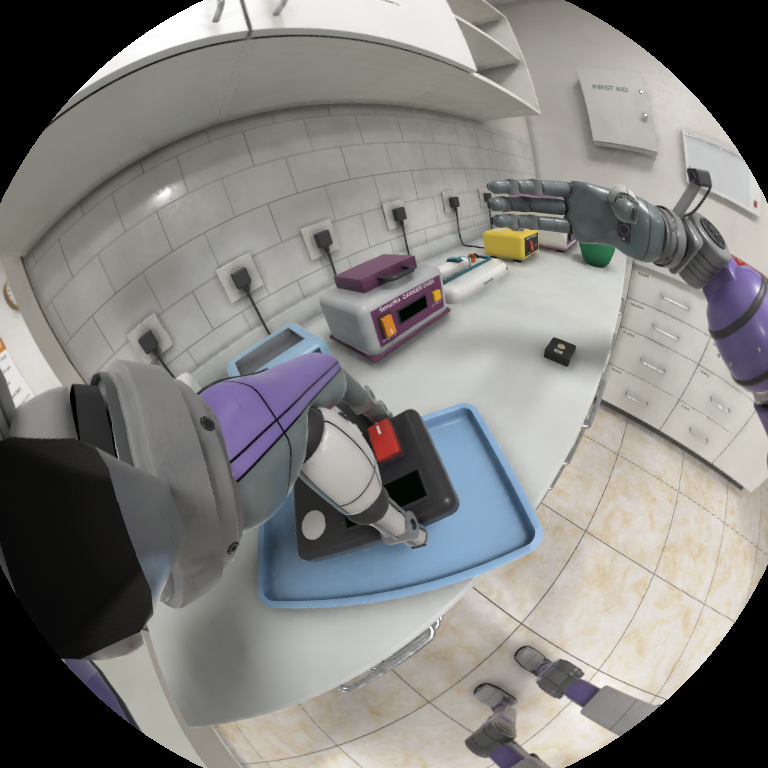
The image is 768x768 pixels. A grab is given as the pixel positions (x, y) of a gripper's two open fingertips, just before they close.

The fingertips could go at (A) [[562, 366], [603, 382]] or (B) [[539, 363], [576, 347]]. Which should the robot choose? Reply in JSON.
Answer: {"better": "B", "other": "finger_hits_object"}

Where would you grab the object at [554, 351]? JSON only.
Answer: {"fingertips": [[536, 361], [577, 347]]}

